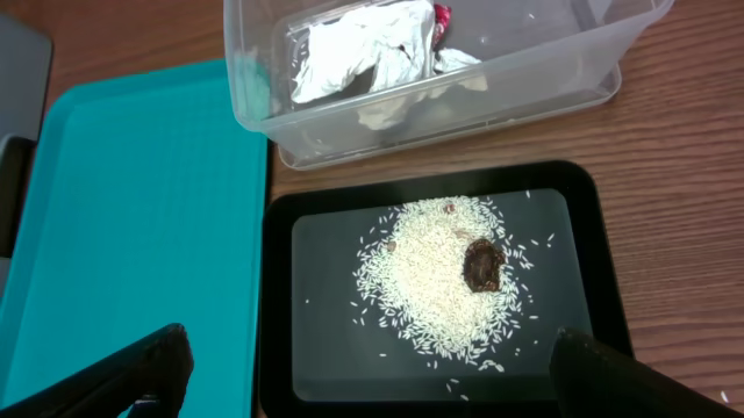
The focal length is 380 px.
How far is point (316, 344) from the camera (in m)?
0.34
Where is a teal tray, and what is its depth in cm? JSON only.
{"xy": [137, 253], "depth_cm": 40.1}
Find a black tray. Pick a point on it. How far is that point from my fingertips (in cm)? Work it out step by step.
Where the fingertips would meet: pixel (367, 345), depth ≈ 9.5 cm
Black tray: pixel (321, 365), depth ≈ 32.9 cm
Forward = object depth - fingertip depth = 32.9 - 9.5 = 23.4 cm
Right of the fingertips ≈ -4.1 cm
Down from the fingertips ≈ 10.3 cm
Total distance = sqrt(forward^2 + right^2 + down^2) = sqrt(23.4^2 + (-4.1)^2 + 10.3^2) = 25.9 cm
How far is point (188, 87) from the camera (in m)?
0.45
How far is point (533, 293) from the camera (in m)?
0.30
